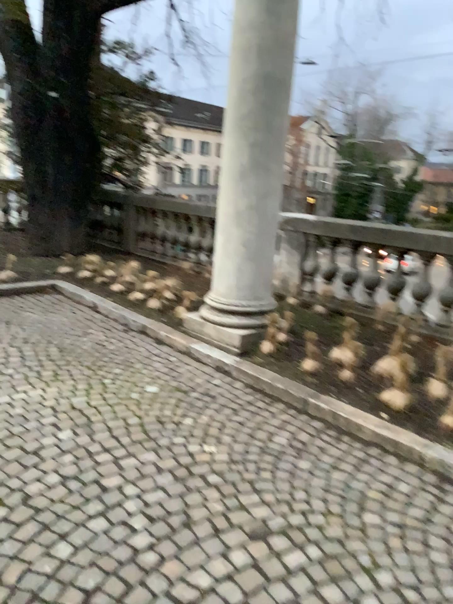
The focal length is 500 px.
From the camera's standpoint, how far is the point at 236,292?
4.19 meters

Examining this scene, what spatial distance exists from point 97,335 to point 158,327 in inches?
21.4

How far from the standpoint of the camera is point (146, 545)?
6.63 ft

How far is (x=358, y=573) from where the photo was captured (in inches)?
76.9

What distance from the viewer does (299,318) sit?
180 inches

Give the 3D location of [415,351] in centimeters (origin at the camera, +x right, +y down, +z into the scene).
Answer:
(160, 48, 422)

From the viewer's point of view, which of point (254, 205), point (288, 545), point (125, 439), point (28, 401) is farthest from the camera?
point (254, 205)

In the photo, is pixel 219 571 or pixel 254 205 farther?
pixel 254 205

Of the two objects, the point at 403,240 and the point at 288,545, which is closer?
the point at 288,545

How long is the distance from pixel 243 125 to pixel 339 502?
277 centimetres

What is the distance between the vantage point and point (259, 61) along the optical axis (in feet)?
12.4

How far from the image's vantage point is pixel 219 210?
13.6 ft

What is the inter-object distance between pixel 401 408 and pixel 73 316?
3.00 m

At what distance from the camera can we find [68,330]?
4.38 metres

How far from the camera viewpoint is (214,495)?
238 cm

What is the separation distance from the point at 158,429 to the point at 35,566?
1.13 metres

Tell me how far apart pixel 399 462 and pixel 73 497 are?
1.77m

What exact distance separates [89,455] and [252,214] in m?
2.22

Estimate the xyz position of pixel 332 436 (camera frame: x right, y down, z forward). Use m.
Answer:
(0.66, 0.87, 3.07)

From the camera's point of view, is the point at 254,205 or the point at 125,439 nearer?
the point at 125,439

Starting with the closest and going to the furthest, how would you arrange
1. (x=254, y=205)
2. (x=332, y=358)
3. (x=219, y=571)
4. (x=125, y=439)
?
(x=219, y=571), (x=125, y=439), (x=332, y=358), (x=254, y=205)

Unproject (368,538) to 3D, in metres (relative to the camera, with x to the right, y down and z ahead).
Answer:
(0.63, 1.06, 2.19)

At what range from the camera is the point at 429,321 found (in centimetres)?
452
